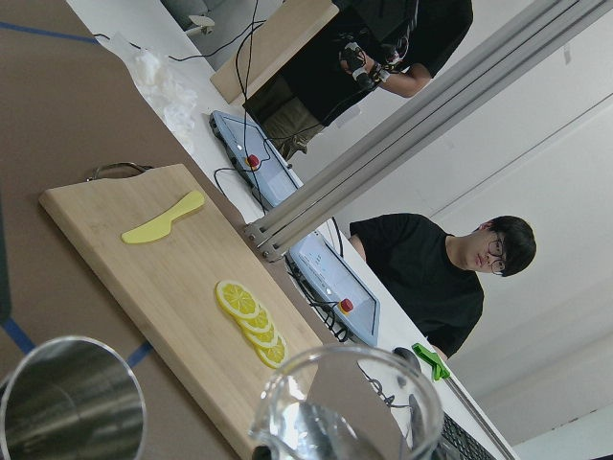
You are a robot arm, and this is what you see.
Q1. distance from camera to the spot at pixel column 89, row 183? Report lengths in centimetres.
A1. 45 centimetres.

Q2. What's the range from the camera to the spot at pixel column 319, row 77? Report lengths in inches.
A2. 60 inches.

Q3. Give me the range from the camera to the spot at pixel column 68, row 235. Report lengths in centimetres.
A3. 41 centimetres.

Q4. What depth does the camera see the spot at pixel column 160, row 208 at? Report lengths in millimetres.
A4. 521 millimetres.

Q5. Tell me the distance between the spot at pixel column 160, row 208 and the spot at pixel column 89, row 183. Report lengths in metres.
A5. 0.09 metres.

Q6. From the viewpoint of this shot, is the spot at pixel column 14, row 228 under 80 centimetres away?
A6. Yes.

